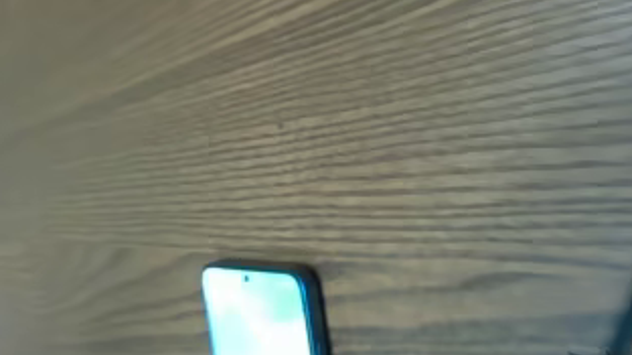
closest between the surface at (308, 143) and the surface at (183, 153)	The surface at (308, 143)
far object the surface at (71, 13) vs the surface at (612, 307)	The surface at (71, 13)
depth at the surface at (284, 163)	26.9cm
